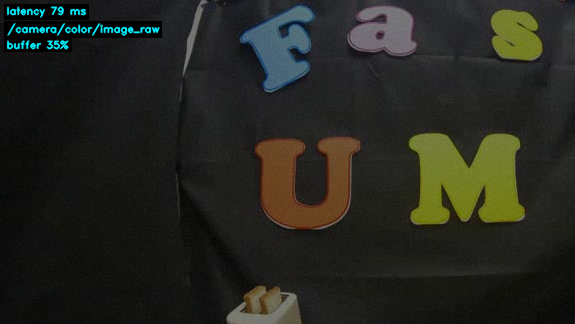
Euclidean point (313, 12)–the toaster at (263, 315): 106.3 cm
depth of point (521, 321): 63.5 cm
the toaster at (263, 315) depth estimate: 60.1 cm
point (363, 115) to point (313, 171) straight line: 23.9 cm
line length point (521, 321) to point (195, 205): 109.2 cm
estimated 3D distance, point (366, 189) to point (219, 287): 57.6 cm
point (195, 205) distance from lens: 98.0 cm
